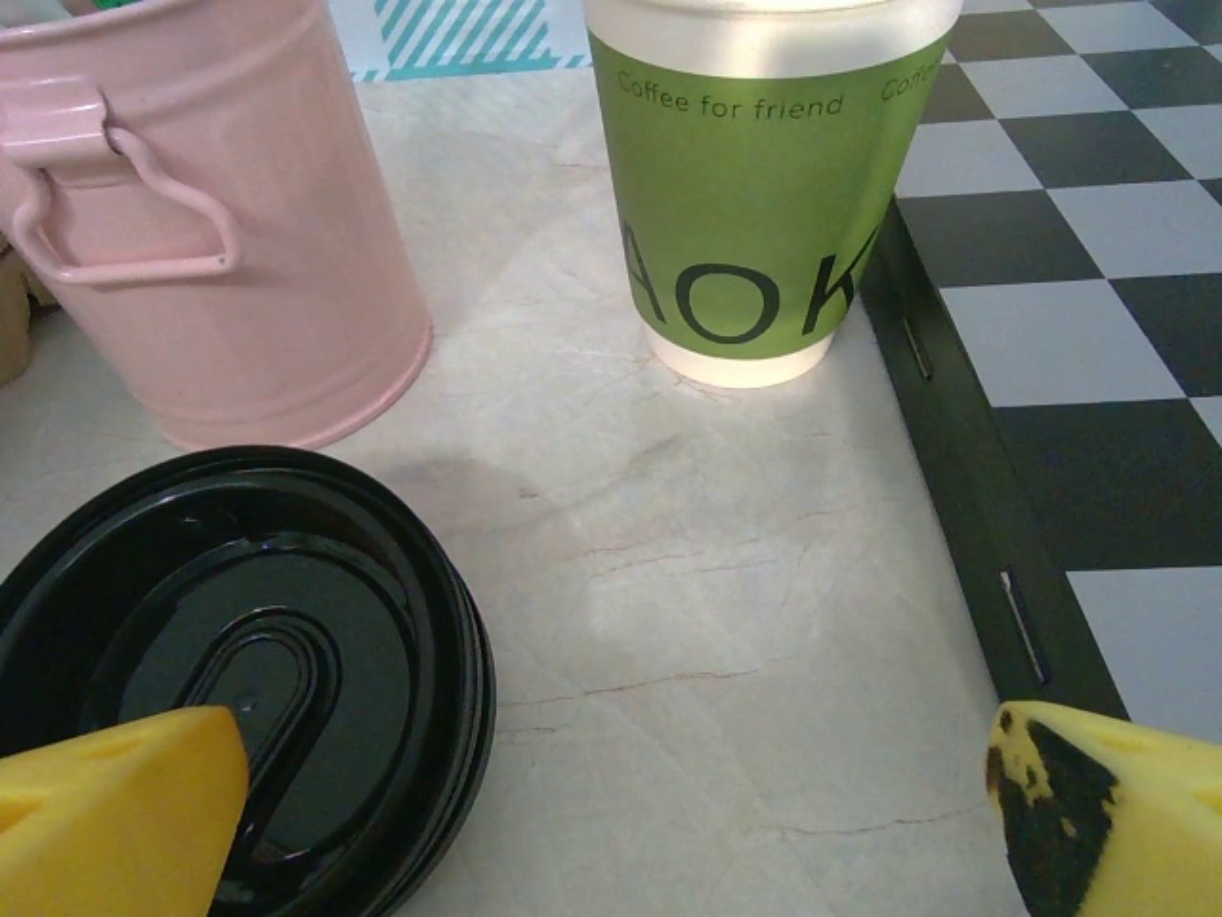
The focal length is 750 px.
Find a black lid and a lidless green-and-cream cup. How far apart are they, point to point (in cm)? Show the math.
Black lid: pixel (256, 581), depth ~ 15.1 cm
Lidless green-and-cream cup: pixel (760, 119), depth ~ 15.0 cm
Gap in the image plane ~ 13.8 cm
Depth gap = 15.1 - 15.0 = 0.1 cm
Distance = sqrt(gap in the image plane**2 + depth gap**2) = sqrt(13.8**2 + 0.1**2) = 13.8 cm
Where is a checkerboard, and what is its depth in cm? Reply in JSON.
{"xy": [1058, 195], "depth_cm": 20.2}
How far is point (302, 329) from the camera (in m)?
0.19
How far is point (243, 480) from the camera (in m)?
0.14
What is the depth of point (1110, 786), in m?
0.07
